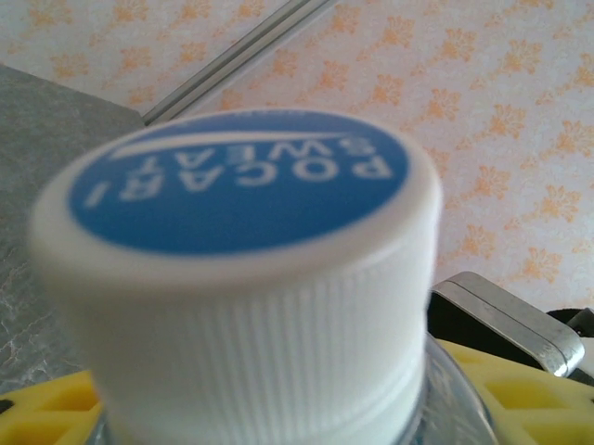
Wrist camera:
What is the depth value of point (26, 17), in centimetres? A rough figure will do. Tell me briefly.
From where the picture was taken, point (26, 17) is about 42 centimetres away.
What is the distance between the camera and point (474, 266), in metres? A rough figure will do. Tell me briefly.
From where the picture was taken, point (474, 266) is about 0.56 metres away.
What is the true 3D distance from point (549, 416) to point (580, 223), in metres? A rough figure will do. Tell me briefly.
The estimated distance from point (580, 223) to point (549, 416) is 0.59 metres.
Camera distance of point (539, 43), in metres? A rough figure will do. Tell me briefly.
The camera is separated from point (539, 43) by 0.52 metres.
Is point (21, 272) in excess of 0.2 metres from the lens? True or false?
True.
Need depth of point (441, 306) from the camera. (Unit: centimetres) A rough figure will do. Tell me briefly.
The camera is separated from point (441, 306) by 12 centimetres.
